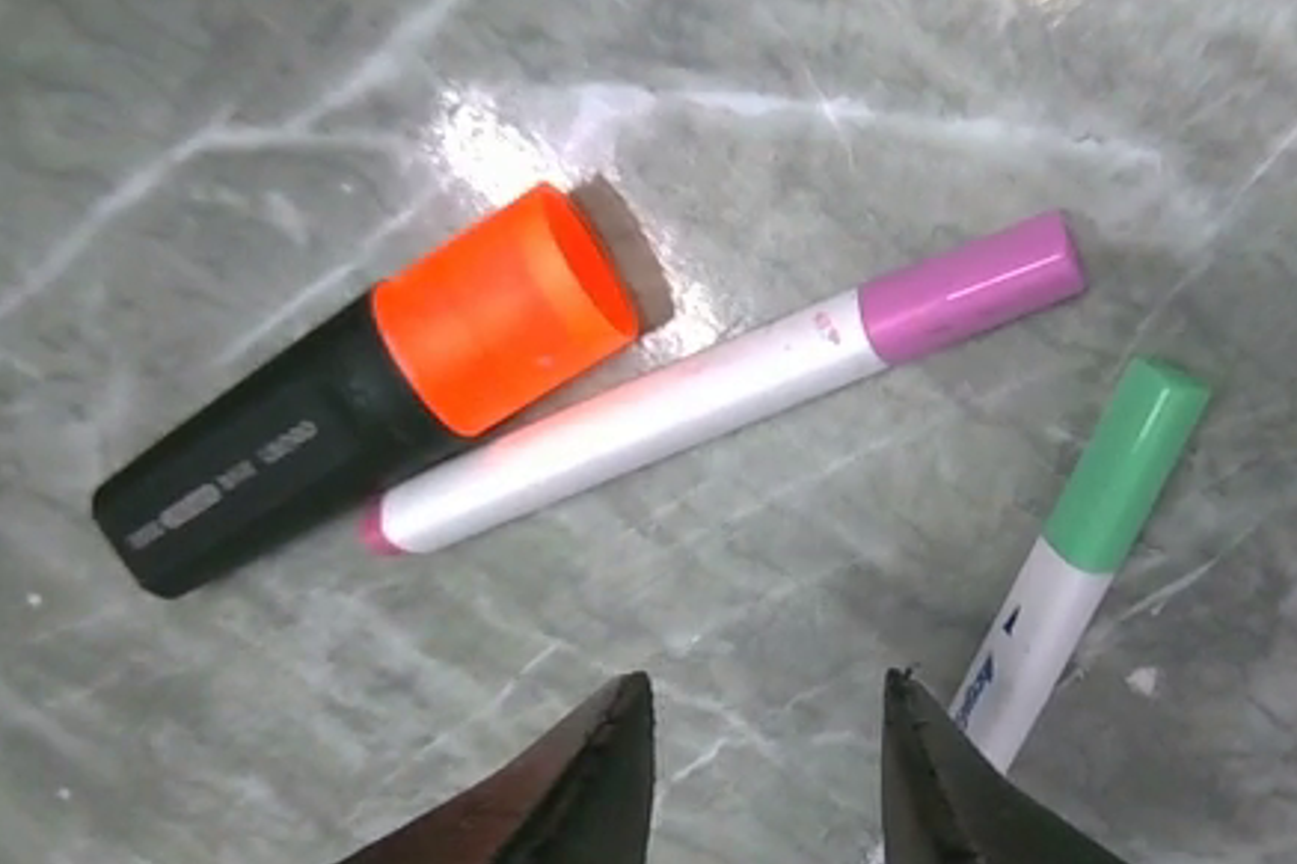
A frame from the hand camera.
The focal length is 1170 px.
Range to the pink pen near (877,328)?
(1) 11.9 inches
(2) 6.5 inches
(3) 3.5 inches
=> (2)
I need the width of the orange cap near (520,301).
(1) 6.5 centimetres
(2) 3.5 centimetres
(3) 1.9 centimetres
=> (2)
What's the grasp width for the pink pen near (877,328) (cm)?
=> 1.2 centimetres
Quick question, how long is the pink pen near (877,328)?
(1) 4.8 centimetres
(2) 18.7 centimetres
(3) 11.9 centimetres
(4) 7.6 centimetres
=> (3)
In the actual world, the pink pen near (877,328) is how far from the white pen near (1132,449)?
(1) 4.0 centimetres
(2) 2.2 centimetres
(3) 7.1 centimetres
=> (1)
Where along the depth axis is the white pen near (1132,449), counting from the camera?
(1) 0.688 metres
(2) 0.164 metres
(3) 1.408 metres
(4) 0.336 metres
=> (2)
